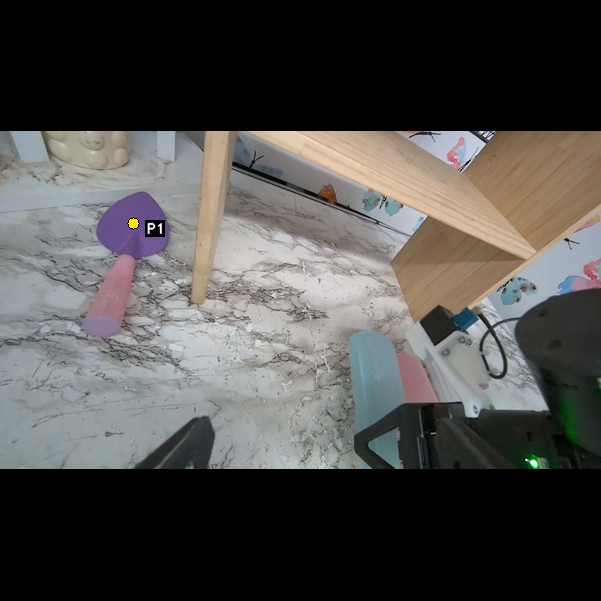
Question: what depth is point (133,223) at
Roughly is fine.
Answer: Around 310 millimeters.

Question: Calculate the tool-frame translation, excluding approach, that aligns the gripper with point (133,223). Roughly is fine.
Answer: 245 millimeters left and 24 millimeters up.

